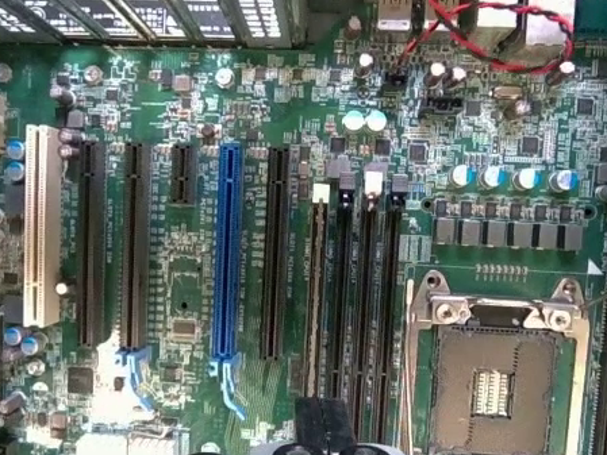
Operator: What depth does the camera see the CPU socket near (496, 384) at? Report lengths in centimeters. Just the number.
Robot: 22.7
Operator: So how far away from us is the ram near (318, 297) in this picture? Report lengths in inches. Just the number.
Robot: 9.0
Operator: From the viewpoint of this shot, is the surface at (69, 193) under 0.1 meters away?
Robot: nope
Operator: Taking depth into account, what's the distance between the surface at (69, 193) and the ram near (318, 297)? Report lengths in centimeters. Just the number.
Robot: 11.8
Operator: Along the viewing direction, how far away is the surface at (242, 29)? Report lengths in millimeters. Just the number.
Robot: 208
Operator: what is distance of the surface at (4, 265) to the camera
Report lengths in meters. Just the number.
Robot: 0.230
